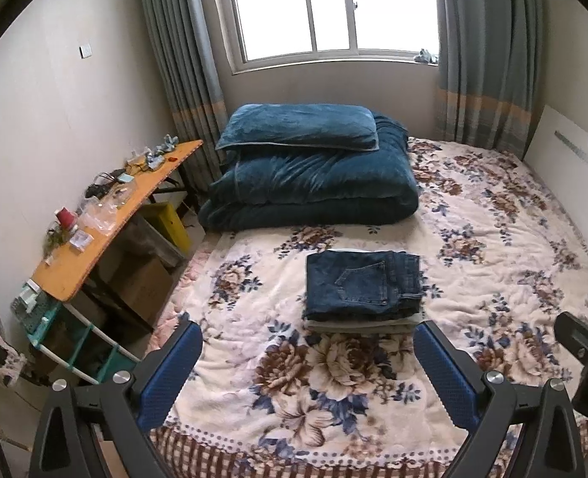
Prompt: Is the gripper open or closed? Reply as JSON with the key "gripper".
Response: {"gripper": "open"}

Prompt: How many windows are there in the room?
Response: One window

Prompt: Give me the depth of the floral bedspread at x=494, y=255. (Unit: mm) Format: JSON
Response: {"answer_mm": 684}

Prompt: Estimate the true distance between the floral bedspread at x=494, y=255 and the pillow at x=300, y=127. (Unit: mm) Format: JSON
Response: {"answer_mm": 872}

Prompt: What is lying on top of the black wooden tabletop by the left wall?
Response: The tabletop by the left wall is orange-brown, not black, and it has assorted small items and clutter on it.

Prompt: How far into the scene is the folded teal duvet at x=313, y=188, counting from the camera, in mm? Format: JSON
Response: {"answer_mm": 872}

